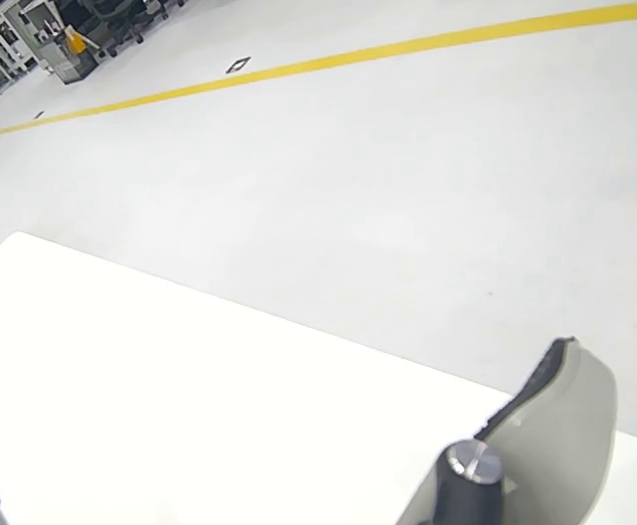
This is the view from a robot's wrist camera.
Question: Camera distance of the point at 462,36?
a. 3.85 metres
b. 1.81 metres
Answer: b. 1.81 metres

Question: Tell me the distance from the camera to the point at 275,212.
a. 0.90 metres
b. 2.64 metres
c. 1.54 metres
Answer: c. 1.54 metres

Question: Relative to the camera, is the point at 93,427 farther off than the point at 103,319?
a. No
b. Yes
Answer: a. No

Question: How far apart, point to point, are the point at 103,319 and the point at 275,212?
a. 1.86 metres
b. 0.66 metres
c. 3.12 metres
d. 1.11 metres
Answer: d. 1.11 metres

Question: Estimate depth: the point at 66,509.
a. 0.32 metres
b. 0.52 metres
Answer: a. 0.32 metres

